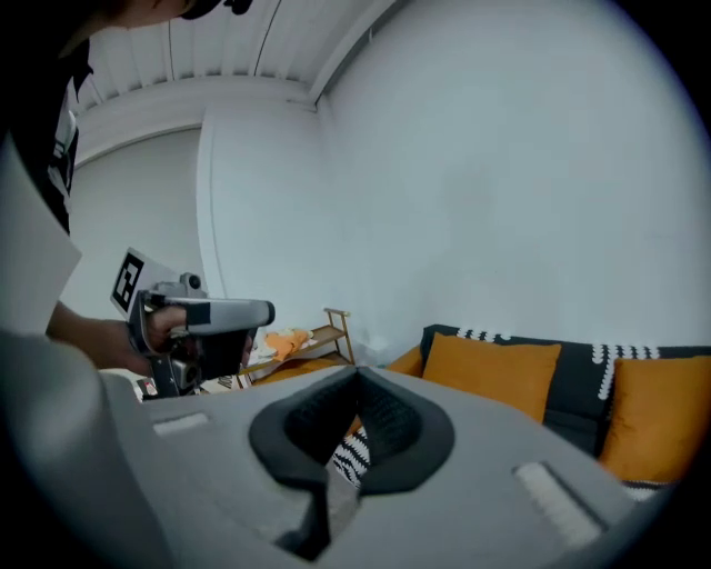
which farther the surface at (356, 287) or the surface at (417, 327) - the surface at (356, 287)
the surface at (447, 297) depth value - 79.5 centimetres
the surface at (478, 313) distance to camera - 67.3 centimetres
depth offset the surface at (309, 131) relative to the surface at (429, 341) - 38.8 centimetres
the surface at (447, 297) / the surface at (309, 131) distance - 179.2 centimetres
the surface at (346, 232) to the surface at (356, 287) dist - 46.3 centimetres
the surface at (346, 232) depth from viewpoint - 136.5 centimetres
